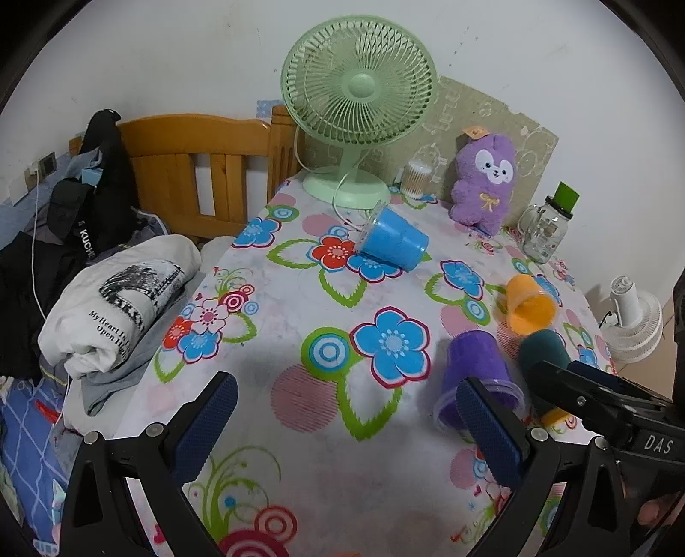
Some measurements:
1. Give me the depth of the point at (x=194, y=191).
About 60.8 centimetres.
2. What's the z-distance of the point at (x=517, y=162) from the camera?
About 45.5 centimetres.
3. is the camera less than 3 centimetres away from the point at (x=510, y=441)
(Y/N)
N.
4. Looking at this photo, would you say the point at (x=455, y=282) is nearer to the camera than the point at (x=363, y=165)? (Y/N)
Y.
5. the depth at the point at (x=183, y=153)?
About 51.0 centimetres.
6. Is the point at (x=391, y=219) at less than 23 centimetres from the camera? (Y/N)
N.
